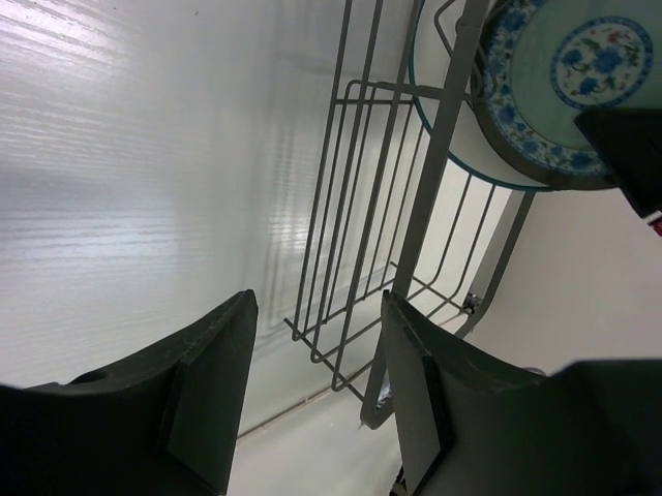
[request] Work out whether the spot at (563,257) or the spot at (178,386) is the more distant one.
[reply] The spot at (563,257) sits farther back.
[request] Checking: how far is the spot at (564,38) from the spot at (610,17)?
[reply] 2.5 centimeters or so.
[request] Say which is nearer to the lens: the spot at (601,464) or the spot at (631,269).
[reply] The spot at (601,464).
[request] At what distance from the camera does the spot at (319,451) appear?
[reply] Maybe 54.2 centimeters.
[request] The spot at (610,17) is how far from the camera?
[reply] The camera is 23.9 centimeters from the spot at (610,17).
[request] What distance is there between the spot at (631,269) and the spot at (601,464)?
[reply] 104.3 centimeters or so.
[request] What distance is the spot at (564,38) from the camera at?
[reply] Roughly 25.4 centimeters.
